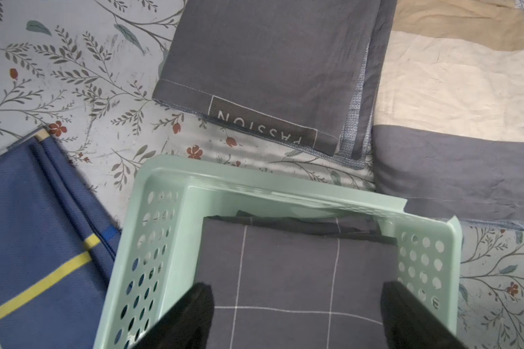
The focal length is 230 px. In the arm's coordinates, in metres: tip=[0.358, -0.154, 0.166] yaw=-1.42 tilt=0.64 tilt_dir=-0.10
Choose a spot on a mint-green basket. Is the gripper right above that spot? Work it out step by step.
Mint-green basket: at (183, 190)
Going straight down, the gripper lands at: (270, 243)
Gap right in the picture ≈ -0.086 m
Gap up in the picture ≈ 0.045 m
Picture right, in the arm's axes = (cos(yaw), sin(yaw)) = (cos(-1.42), sin(-1.42)) = (0.150, -0.989)
Picture up, in the arm's axes = (-sin(yaw), cos(yaw)) = (0.989, 0.150)
Move = gap right × picture right + gap up × picture up = -0.086 × (0.150, -0.989) + 0.045 × (0.989, 0.150) = (0.032, 0.092) m
New position = tip + move = (0.358, -0.154) + (0.032, 0.092) = (0.390, -0.062) m
Distance to move = √(0.032² + 0.092²) = 0.097 m
Lined up (within 0.02 m)? 0.097 ≥ 0.02, so no
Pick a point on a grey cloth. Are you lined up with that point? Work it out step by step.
Grey cloth: at (279, 24)
Going straight down, the gripper lands at: (270, 243)
Gap right in the picture ≈ 0.007 m
Gap up in the picture ≈ 0.213 m
Picture right, in the arm's axes = (cos(yaw), sin(yaw)) = (cos(-1.42), sin(-1.42)) = (0.150, -0.989)
Picture up, in the arm's axes = (-sin(yaw), cos(yaw)) = (0.989, 0.150)
Move = gap right × picture right + gap up × picture up = 0.007 × (0.150, -0.989) + 0.213 × (0.989, 0.150) = (0.212, 0.025) m
New position = tip + move = (0.358, -0.154) + (0.212, 0.025) = (0.570, -0.129) m
Distance to move = √(0.212² + 0.025²) = 0.213 m
Lined up (within 0.02 m)? 0.213 ≥ 0.02, so no
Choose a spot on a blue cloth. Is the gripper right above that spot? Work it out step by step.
Blue cloth: at (35, 214)
Going straight down, the gripper lands at: (270, 243)
Gap right in the picture ≈ -0.202 m
Gap up in the picture ≈ 0.025 m
Picture right, in the arm's axes = (cos(yaw), sin(yaw)) = (cos(-1.42), sin(-1.42)) = (0.150, -0.989)
Picture up, in the arm's axes = (-sin(yaw), cos(yaw)) = (0.989, 0.150)
Move = gap right × picture right + gap up × picture up = -0.202 × (0.150, -0.989) + 0.025 × (0.989, 0.150) = (-0.006, 0.204) m
New position = tip + move = (0.358, -0.154) + (-0.006, 0.204) = (0.352, 0.050) m
Distance to move = √((-0.006)² + 0.204²) = 0.204 m
Lined up (within 0.02 m)? 0.204 ≥ 0.02, so no
